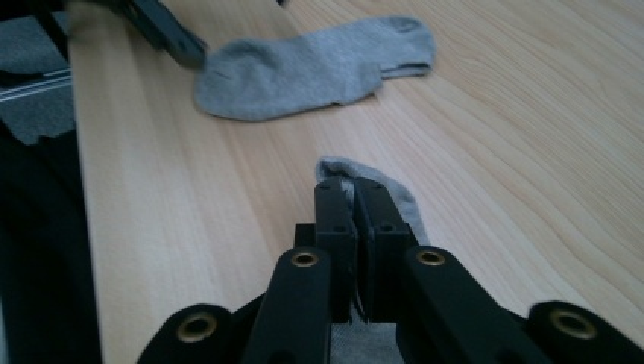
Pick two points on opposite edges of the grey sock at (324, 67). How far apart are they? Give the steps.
True span ≈ 17.7 cm
Endpoints: (196, 89), (432, 49)
Span in pixels = √((432 − 196)² + (89 − 49)²) = 239 px
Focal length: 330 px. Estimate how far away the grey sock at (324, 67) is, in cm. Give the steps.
Depth = focal length × true span ÷ span in pixels = 330 × 17.7 ÷ 239 = 24.4 cm
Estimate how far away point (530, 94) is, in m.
0.238
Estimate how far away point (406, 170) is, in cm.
20.0
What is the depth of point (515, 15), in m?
0.291
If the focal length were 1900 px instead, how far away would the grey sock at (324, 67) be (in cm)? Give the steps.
Depth = focal length × true span ÷ span in pixels = 1900 × 17.7 ÷ 239 = 140.7 cm
